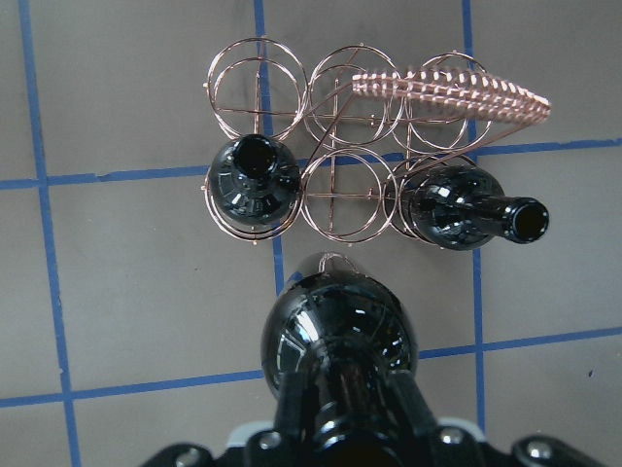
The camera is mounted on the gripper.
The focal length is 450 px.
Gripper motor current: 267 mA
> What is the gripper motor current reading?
267 mA
> Which has the larger distance to the camera, the spot at pixel (97, 233) or the held bottle seen at (340, 330)?
spot at pixel (97, 233)
> So how far away from us is the spot at pixel (364, 444) in this picture (centimeters)? Digits only.
11.4
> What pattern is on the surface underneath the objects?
The pale grey surface is marked with a grid of blue lines.
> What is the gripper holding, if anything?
A dark glass bottle
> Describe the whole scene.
A gripper at the bottom of the view holds a dark glass bottle over a grey surface with blue grid lines. Beyond it is a copper-coloured wire rack with ring-shaped slots and a coiled handle. Two more dark bottles stand in the rack, and its other slots are empty.
